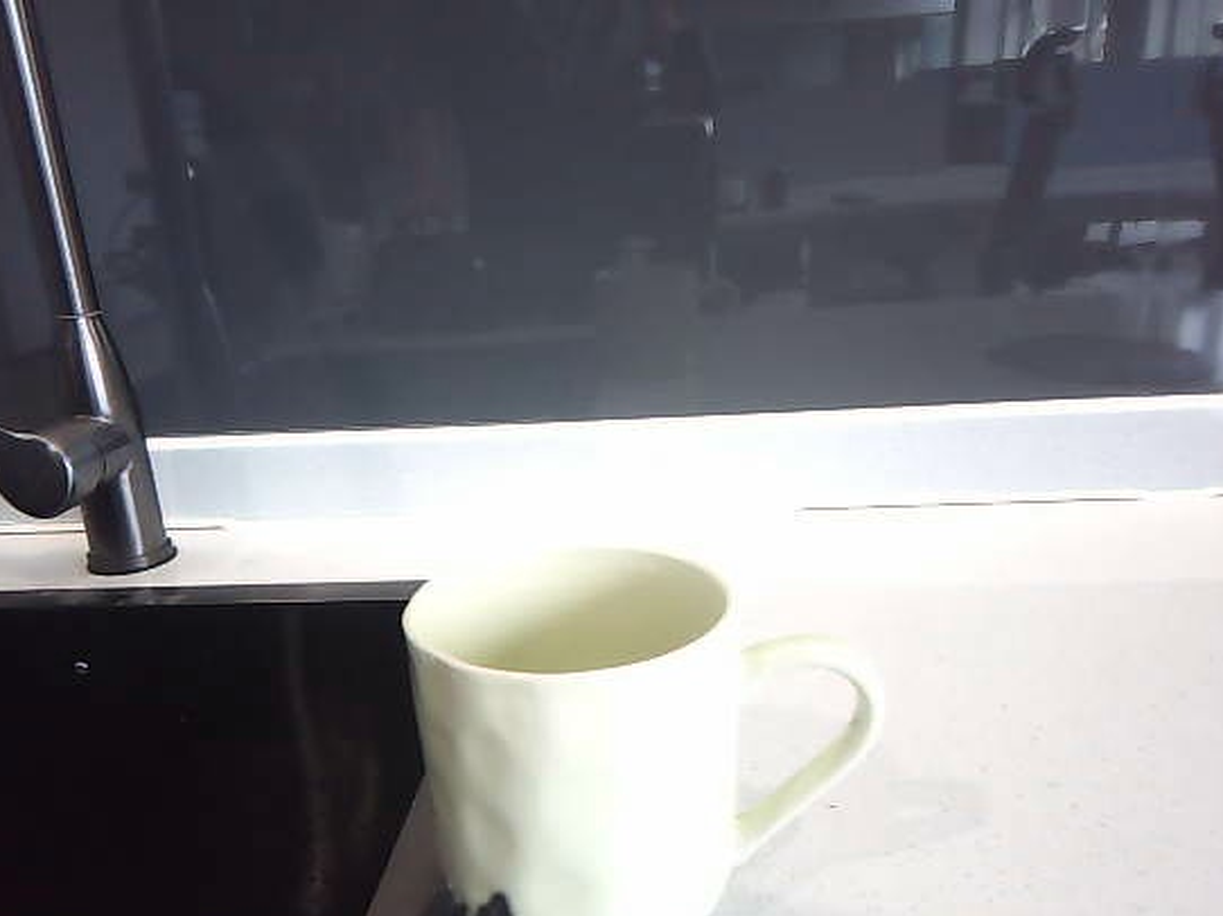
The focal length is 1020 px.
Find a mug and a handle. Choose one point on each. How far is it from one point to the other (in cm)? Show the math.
Mug: at (542, 734), depth ≈ 23.7 cm
Handle: at (817, 653), depth ≈ 26.7 cm
Difference in the image plane ≈ 7.2 cm
Depth difference = 26.7 - 23.7 = 3.0 cm
Distance = √(difference in the image plane² + depth difference²) = √(7.2² + 3.0²) = 7.8 cm
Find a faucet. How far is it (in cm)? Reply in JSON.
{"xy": [86, 461], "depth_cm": 52.1}
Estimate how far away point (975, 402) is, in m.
0.597
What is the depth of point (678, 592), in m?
0.293
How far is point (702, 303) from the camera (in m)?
0.590
